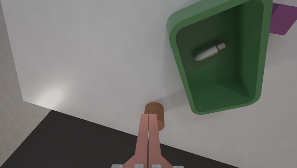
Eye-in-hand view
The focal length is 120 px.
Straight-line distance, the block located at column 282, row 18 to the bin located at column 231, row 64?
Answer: 85 millimeters
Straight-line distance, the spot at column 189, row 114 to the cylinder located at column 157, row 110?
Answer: 95 millimeters
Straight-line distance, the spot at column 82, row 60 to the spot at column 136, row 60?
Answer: 106 millimeters
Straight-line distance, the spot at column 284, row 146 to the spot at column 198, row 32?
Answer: 457 millimeters
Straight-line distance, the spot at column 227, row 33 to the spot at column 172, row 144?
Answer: 347 millimeters
